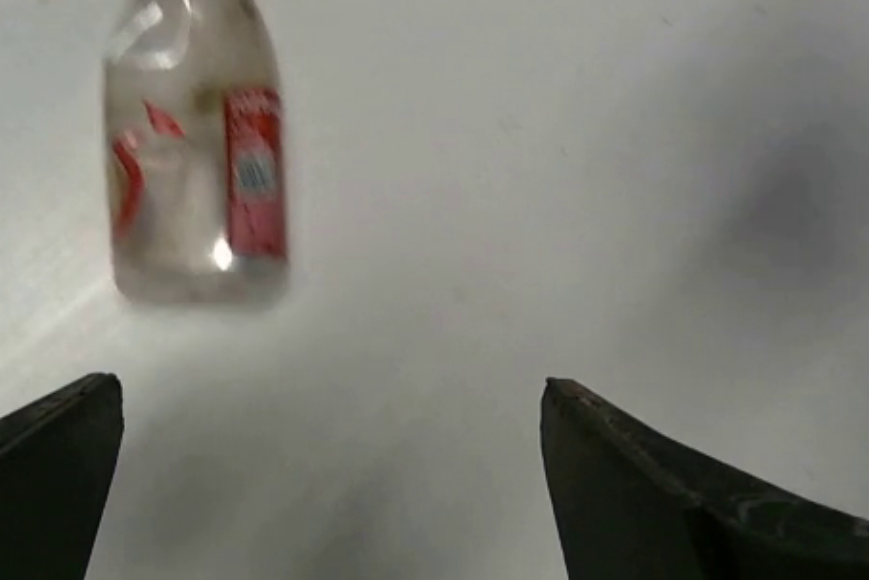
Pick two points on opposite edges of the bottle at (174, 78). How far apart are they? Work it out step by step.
Real span ≈ 6.0 cm
Endpoints: (104, 82), (278, 74)
Span in the image = √((278 − 104)² + (82 − 74)²) = 174 px
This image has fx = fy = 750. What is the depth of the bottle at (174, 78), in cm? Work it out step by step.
Distance = focal length × real span / span in the image = 750 × 6.0 / 174 = 25.9 cm
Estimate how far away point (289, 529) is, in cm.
27.9
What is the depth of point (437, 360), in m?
0.297
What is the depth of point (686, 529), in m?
0.082
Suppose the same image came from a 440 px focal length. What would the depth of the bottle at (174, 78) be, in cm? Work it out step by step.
Distance = focal length × real span / span in the image = 440 × 6.0 / 174 = 15.2 cm
